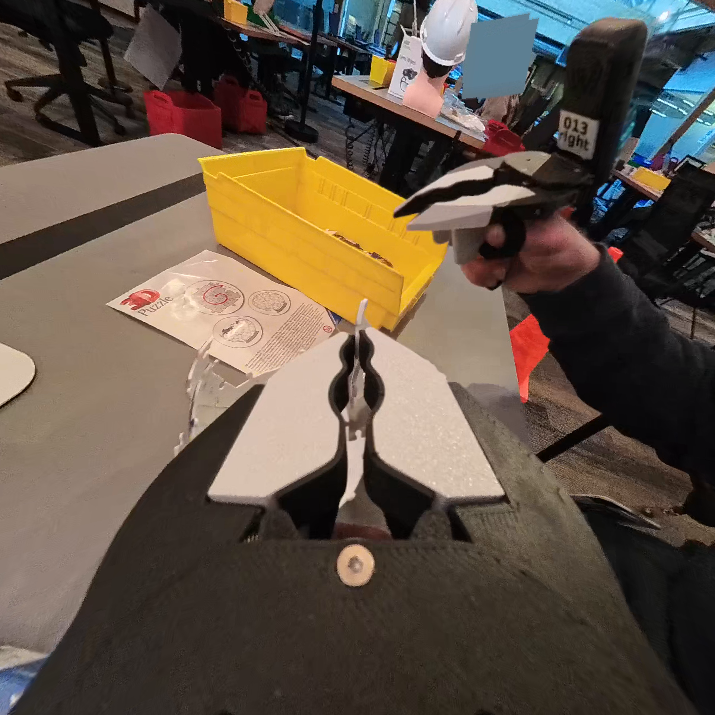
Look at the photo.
From the lens, the spot at pixel [66, 127] is about 1.8 metres away.
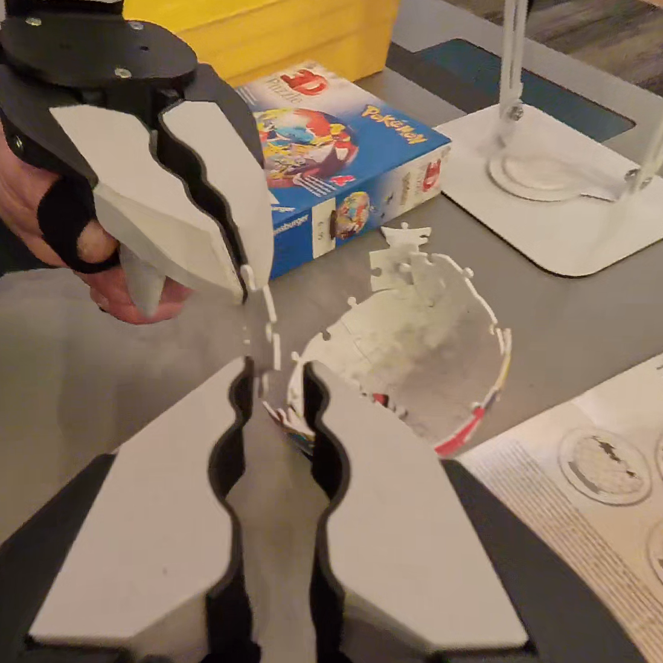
From the lens, the spot at pixel [41, 313] is about 0.4 metres away.
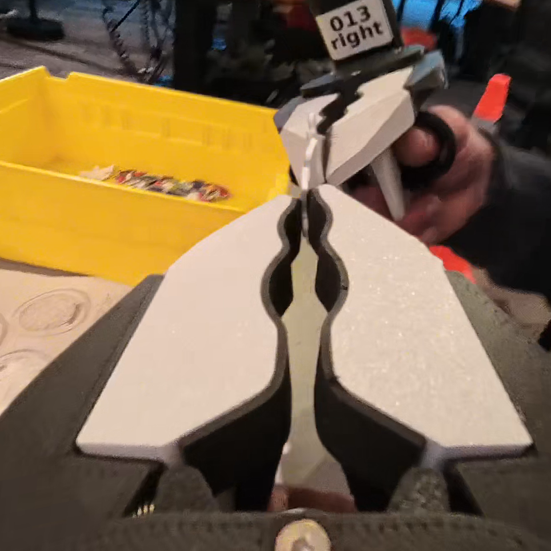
From the lens, the spot at pixel [256, 138] is about 0.5 metres away.
